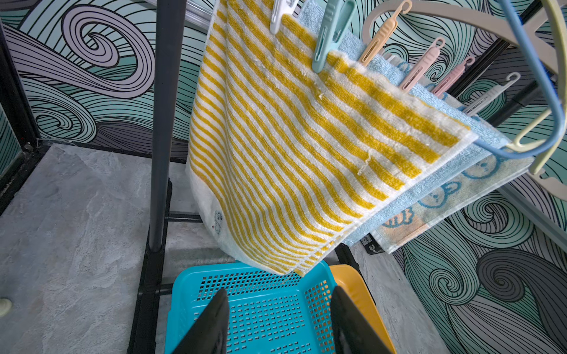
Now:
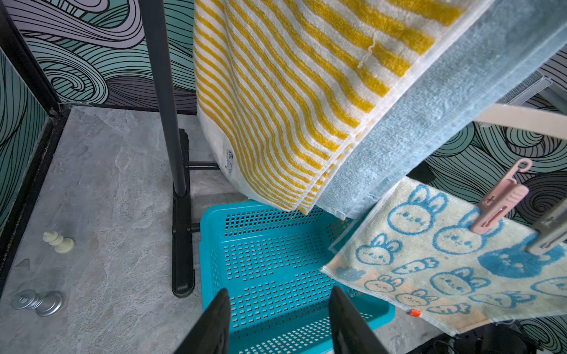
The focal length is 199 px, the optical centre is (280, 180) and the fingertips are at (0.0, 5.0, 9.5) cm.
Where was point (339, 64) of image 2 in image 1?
[337, 164]
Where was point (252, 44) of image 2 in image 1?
[251, 127]
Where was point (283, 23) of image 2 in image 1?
[285, 120]
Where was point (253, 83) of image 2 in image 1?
[248, 159]
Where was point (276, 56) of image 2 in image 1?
[275, 143]
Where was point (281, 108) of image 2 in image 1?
[278, 186]
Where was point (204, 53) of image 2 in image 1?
[202, 123]
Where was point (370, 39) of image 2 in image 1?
[366, 153]
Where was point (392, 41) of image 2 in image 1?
[385, 160]
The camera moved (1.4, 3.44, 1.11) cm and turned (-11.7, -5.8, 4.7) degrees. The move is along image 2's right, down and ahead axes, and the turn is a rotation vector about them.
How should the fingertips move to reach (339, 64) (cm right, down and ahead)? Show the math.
In image 1: (337, 164)
Lens distortion: small, but non-square pixels can throw off triangulation
Depth ≈ 14.6 cm
Right of the camera ≈ 4.4 cm
Down from the camera ≈ -8.0 cm
Offset = (right, down, depth) − fingertips = (4.4, -8.0, 14.6) − (0.0, 5.0, 9.5) = (4.4, -13.0, 5.1) cm
Between the fingers? no
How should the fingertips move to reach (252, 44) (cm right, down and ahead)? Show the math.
In image 1: (251, 127)
Lens distortion: small, but non-square pixels can throw off triangulation
Depth ≈ 19.1 cm
Right of the camera ≈ -2.6 cm
Down from the camera ≈ -12.3 cm
Offset = (right, down, depth) − fingertips = (-2.6, -12.3, 19.1) − (0.0, 5.0, 9.5) = (-2.6, -17.3, 9.6) cm
Between the fingers? no
